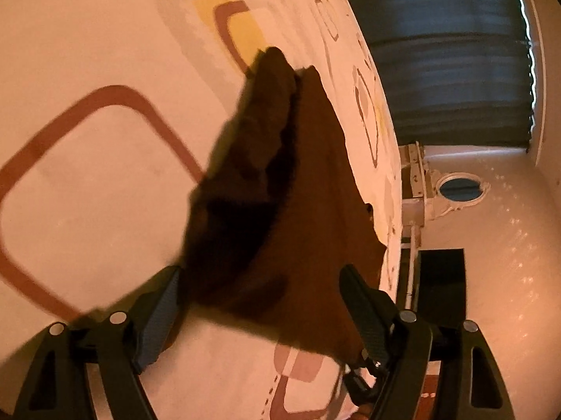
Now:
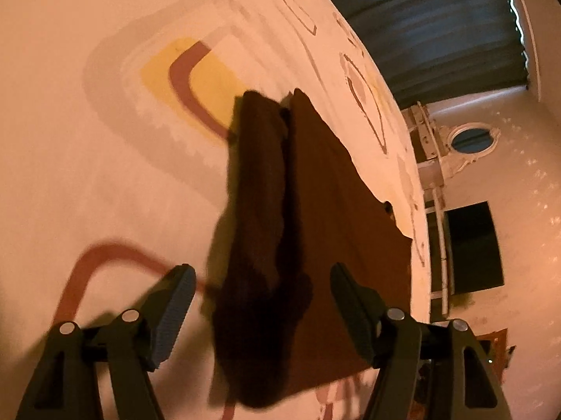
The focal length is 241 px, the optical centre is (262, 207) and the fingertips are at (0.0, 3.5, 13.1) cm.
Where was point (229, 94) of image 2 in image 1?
[255, 45]
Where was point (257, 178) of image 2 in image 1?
[265, 103]
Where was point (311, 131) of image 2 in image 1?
[316, 102]
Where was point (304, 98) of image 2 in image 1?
[316, 74]
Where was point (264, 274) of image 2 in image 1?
[257, 167]
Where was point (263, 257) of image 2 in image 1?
[258, 156]
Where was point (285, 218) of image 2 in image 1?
[283, 141]
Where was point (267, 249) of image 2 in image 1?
[263, 153]
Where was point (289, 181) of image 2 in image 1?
[291, 117]
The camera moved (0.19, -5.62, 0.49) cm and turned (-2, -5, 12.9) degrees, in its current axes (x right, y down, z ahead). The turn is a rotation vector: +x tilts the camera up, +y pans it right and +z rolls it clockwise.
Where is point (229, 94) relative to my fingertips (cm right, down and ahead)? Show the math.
Match in image 1: (255, 45)
Lens distortion: too large to triangulate
Depth by eye ~ 15.7 cm
Right of the camera ~ -2.3 cm
Down from the camera ~ -8.0 cm
Offset = (right, down, depth) - fingertips = (-2.3, -8.0, 15.7) - (0.0, 3.5, 13.1) = (-2.3, -11.5, 2.6) cm
Would closing now pinch that exact spot? no
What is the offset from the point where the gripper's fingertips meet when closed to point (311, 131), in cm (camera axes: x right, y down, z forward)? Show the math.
Match in image 1: (316, 102)
Lens distortion: too large to triangulate
Depth by eye ~ 20.3 cm
Right of the camera ~ 4.3 cm
Down from the camera ~ -6.7 cm
Offset = (right, down, depth) - fingertips = (4.3, -6.7, 20.3) - (0.0, 3.5, 13.1) = (4.3, -10.2, 7.2) cm
Would closing now pinch that exact spot? no
